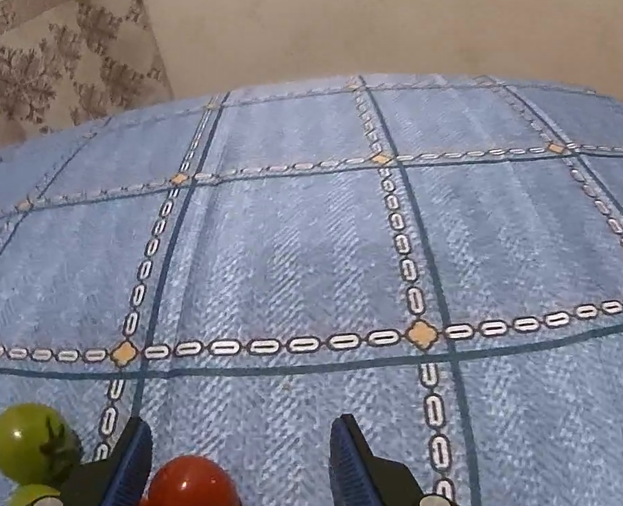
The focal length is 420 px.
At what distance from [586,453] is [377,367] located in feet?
0.30

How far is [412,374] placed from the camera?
15.3cm

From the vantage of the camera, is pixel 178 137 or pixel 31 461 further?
pixel 178 137

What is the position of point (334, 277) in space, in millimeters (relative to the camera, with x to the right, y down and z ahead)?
(10, 11, 190)

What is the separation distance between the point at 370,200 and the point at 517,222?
8.1cm

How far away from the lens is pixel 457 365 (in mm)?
153

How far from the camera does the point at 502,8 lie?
793mm

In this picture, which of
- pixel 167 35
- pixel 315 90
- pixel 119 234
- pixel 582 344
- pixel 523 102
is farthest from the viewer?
pixel 167 35

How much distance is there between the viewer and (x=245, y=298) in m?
0.18

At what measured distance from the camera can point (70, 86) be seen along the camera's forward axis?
0.65 metres

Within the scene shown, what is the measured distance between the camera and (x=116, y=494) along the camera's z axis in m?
0.07

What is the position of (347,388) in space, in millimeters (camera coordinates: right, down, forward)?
(14, 49, 151)

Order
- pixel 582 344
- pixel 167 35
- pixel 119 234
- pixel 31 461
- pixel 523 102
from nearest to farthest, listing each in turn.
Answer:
1. pixel 31 461
2. pixel 582 344
3. pixel 119 234
4. pixel 523 102
5. pixel 167 35

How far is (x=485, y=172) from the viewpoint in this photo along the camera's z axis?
239mm

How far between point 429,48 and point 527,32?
0.26 meters

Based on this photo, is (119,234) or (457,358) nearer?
(457,358)

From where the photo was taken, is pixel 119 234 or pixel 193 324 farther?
pixel 119 234

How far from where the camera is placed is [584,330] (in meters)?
0.15

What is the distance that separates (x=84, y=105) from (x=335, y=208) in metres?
0.77

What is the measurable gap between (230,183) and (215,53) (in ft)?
2.69

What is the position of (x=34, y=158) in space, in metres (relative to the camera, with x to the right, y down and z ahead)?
(-0.256, -0.101, 0.334)

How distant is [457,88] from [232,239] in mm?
255

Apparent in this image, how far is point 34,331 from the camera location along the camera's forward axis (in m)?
0.18
